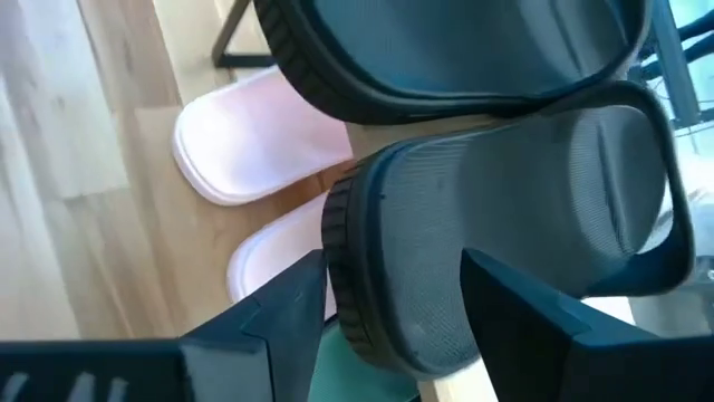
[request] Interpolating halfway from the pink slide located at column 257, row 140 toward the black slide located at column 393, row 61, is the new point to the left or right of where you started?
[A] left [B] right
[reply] [B] right
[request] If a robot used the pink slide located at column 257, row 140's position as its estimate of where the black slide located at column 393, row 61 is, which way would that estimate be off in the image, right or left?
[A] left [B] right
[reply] [A] left
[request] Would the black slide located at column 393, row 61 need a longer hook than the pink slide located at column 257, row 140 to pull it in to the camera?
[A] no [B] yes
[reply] [A] no
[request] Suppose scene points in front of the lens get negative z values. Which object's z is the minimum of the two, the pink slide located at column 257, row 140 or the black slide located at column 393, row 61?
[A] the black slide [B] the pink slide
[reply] [B] the pink slide
